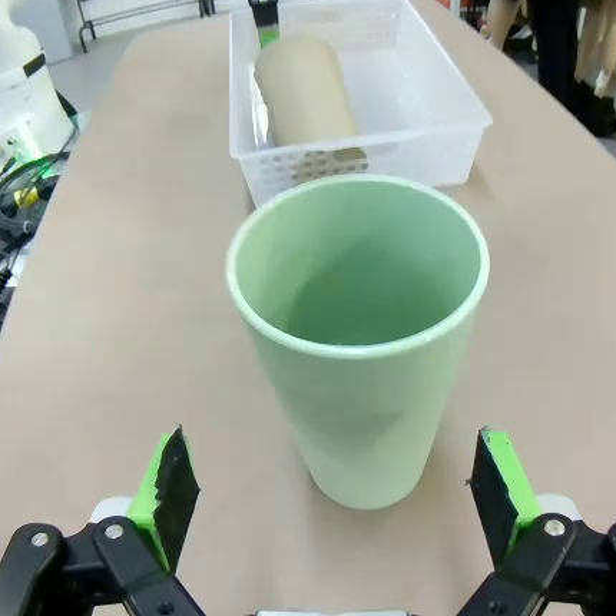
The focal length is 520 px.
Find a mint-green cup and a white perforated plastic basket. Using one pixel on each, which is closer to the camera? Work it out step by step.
Mint-green cup: pixel (358, 272), depth ≈ 22.5 cm
White perforated plastic basket: pixel (403, 78), depth ≈ 60.5 cm
Comparison: 22.5 < 60.5
Closer: mint-green cup
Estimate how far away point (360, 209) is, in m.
0.21
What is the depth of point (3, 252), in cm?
64.9
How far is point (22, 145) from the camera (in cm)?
75.9
